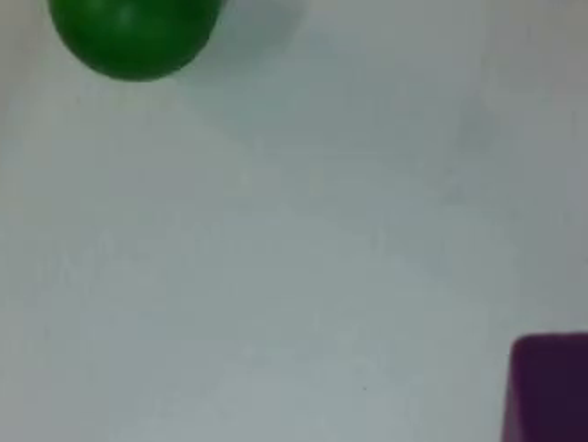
Question: Tell me how far into the scene point x=100, y=126 sits, measured from the camera.
Answer: Approx. 31 cm

Question: Could you estimate how far point x=297, y=192 is from the camera?
Answer: Approx. 31 cm

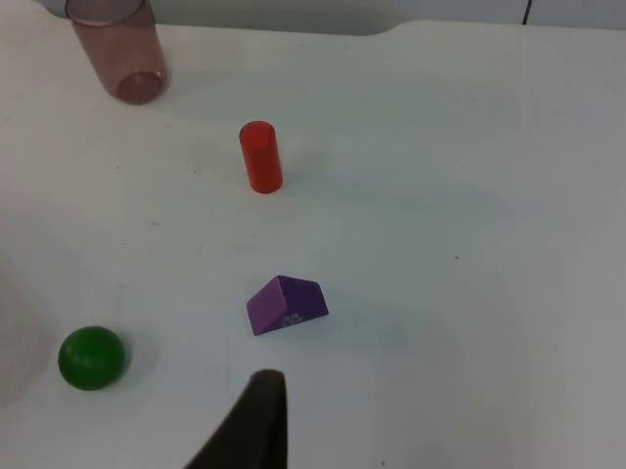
Question: Tell me how far into the scene point x=268, y=342 sits, measured from the camera.
Answer: Approx. 44 cm

Question: Could you estimate how far point x=185, y=414 is from the camera?
Answer: Approx. 42 cm

